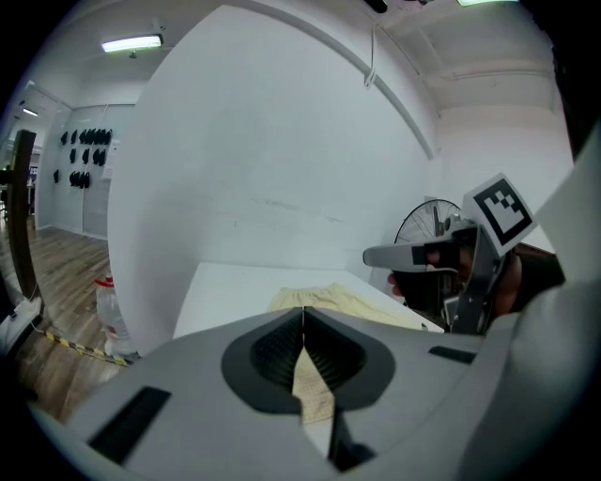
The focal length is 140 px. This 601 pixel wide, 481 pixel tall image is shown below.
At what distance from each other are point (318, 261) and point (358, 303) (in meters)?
0.302

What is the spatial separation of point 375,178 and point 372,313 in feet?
2.531

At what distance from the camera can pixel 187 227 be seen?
0.430m

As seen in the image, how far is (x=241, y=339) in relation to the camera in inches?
2.37

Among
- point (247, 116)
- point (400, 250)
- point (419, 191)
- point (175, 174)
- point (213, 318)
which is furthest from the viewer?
point (419, 191)

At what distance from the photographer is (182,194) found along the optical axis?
39.6cm

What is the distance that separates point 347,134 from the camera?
2.049ft

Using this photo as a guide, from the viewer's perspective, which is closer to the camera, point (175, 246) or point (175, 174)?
point (175, 174)

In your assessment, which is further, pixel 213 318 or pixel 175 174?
pixel 175 174

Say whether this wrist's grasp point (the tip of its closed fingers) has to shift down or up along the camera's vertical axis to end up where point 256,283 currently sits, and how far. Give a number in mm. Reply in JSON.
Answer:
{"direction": "down", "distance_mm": 94}

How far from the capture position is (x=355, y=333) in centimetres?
6.7

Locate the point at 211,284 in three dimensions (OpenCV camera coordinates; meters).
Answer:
(-0.273, 0.133, 0.386)

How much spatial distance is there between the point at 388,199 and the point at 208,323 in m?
1.158

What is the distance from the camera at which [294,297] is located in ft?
1.501

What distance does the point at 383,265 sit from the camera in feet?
0.490

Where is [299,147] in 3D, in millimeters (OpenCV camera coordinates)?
(-5, -397, 538)

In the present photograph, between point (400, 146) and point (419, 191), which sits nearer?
point (400, 146)

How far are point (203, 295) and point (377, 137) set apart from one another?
118.5 centimetres

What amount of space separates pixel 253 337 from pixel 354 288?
0.654 m

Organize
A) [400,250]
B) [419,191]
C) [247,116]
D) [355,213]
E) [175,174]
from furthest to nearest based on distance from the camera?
[419,191], [355,213], [247,116], [175,174], [400,250]

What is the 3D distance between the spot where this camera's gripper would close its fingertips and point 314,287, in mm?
474

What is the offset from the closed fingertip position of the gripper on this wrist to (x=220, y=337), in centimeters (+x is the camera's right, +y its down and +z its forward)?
(-5.0, -0.3, -5.0)

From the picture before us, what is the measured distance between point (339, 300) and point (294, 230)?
34.7cm

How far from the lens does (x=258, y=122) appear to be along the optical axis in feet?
1.441

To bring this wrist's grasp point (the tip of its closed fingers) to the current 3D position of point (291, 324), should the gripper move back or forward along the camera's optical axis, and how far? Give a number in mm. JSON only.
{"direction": "back", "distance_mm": 20}

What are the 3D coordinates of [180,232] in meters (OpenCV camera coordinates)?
(-0.431, -0.031, 0.422)

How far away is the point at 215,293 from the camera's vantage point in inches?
13.92
